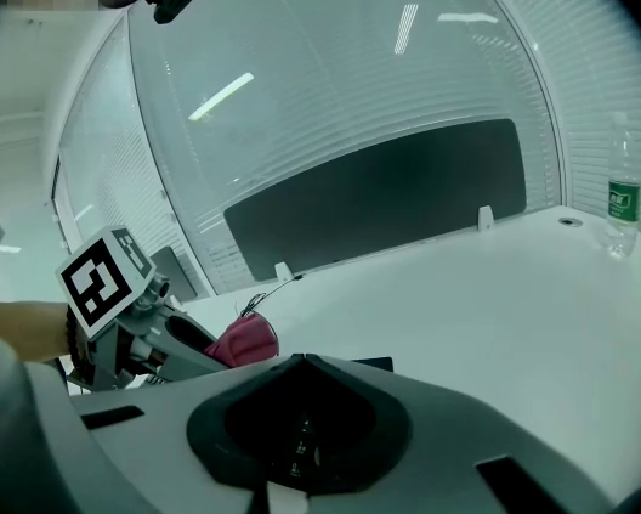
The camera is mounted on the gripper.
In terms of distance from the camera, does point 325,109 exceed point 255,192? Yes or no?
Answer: No
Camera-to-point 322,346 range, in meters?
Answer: 0.241 m
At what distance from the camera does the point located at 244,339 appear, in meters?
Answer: 0.176 m
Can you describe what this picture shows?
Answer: A hand-held gripper with a black-and-white marker cube is by a dark red item at a white table, with a plastic bottle on the right and a glass wall with blinds behind.
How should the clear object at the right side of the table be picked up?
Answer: Gently around its middle, keeping it upright
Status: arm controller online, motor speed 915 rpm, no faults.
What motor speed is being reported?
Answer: 915 rpm
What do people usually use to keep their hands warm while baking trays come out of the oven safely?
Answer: Oven gloves
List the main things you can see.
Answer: White table, plastic bottle, dark red item, gripper with marker cube, dark panel, glass wall with blinds
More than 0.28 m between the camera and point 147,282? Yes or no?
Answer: No
